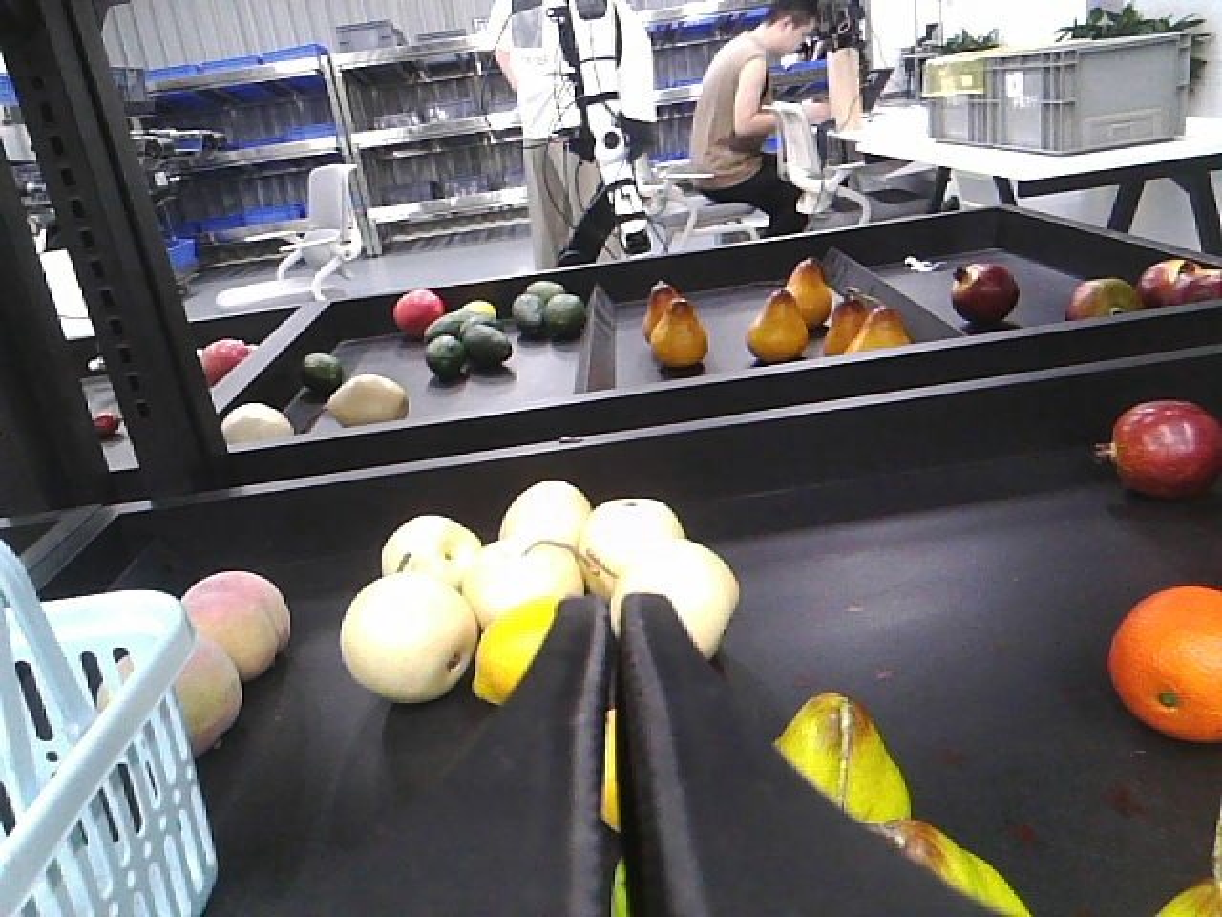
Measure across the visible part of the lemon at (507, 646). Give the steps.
Actual size: about 6.8 cm
Edge pixels: (478, 696), (535, 599)
Size in pixels = sqrt((535 - 478)^2 + (696 - 599)^2) = 113 px
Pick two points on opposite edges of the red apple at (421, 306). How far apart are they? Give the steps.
Actual size: about 7.8 cm
Edge pixels: (400, 328), (434, 294)
Size in pixels = sqrt((434 - 400)^2 + (328 - 294)^2) = 48 px
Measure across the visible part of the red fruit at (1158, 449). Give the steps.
Actual size: about 7.3 cm
Edge pixels: (1158, 402), (1158, 495)
Size in pixels = 495 - 402 = 93 px
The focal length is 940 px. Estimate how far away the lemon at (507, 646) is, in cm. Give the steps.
Distance = focal length * actual size / size in pixels = 940 * 6.8 / 113 = 56.6 cm
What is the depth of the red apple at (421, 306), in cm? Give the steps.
Distance = focal length * actual size / size in pixels = 940 * 7.8 / 48 = 152.8 cm
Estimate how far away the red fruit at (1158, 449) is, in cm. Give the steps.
Distance = focal length * actual size / size in pixels = 940 * 7.3 / 93 = 73.8 cm
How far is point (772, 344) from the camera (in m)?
1.19
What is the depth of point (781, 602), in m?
0.68
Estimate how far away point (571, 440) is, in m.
0.85
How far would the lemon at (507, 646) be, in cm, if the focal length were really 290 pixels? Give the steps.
Distance = focal length * actual size / size in pixels = 290 * 6.8 / 113 = 17.5 cm
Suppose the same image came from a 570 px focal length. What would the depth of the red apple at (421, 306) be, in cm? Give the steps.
Distance = focal length * actual size / size in pixels = 570 * 7.8 / 48 = 92.6 cm
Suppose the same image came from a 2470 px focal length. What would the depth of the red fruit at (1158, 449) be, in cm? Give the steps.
Distance = focal length * actual size / size in pixels = 2470 * 7.3 / 93 = 193.9 cm
